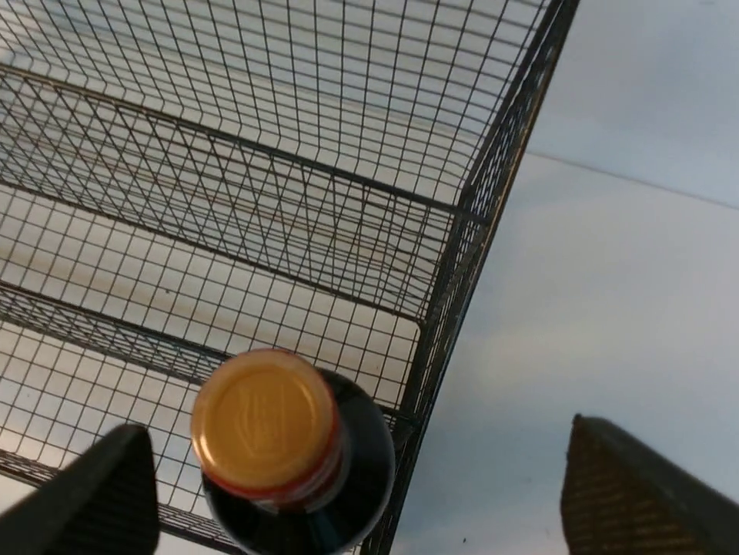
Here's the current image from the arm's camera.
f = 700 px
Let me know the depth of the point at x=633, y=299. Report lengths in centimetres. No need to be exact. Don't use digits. Forty-eight centimetres
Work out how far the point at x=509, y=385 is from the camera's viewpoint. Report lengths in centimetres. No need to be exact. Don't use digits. Forty-six centimetres
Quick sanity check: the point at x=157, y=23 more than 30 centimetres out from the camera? Yes
